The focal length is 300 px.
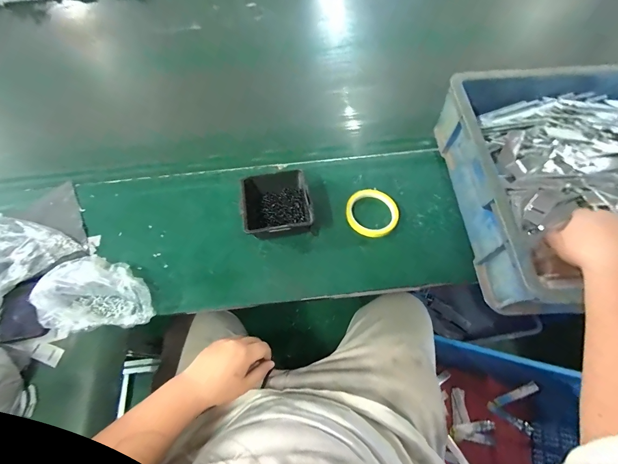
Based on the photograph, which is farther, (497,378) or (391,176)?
(497,378)

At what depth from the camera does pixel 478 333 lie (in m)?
1.119

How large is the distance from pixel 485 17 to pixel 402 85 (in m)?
0.363

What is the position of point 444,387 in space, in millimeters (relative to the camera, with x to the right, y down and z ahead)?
(496, 568, 1090)

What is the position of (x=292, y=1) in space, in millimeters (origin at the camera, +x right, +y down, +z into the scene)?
(-54, -759, 985)

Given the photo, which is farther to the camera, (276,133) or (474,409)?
(474,409)

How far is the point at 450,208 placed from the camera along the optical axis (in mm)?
573

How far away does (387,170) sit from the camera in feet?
2.013

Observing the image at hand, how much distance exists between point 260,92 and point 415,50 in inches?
36.91

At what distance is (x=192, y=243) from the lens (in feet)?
1.807

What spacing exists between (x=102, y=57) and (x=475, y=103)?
1.428 metres

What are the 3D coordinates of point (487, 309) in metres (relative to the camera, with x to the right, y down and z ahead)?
(0.655, 0.286, 1.099)

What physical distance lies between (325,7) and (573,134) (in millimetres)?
829

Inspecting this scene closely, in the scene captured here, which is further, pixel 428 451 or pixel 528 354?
pixel 528 354

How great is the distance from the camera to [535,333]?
1039mm

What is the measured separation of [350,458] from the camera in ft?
1.219

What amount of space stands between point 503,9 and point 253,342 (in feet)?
4.661

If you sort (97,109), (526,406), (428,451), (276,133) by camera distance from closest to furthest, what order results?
(428,451), (276,133), (526,406), (97,109)

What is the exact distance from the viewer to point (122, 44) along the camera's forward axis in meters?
1.239

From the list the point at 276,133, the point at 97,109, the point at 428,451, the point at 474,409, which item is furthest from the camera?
the point at 97,109

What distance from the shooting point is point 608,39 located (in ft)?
4.140

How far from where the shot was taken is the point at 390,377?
550 mm

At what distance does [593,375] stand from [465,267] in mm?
227
